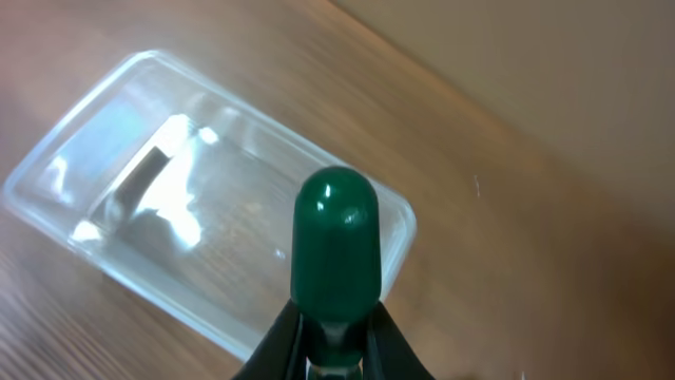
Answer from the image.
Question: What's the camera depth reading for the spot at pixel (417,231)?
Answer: Looks like 16.6 inches.

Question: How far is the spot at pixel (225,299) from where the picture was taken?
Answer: Its depth is about 14.2 inches.

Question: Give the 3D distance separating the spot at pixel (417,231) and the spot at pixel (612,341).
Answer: Around 11.0 inches, point to point.

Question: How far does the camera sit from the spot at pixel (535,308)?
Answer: The camera is 16.5 inches from the spot at pixel (535,308).

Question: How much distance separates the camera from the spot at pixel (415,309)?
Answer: Its depth is about 15.5 inches.

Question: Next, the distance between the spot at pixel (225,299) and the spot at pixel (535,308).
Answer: Approximately 14.5 inches.

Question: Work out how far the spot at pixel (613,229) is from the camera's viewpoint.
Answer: Roughly 18.6 inches from the viewpoint.

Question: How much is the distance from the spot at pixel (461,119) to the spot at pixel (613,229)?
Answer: It's about 10.3 inches.

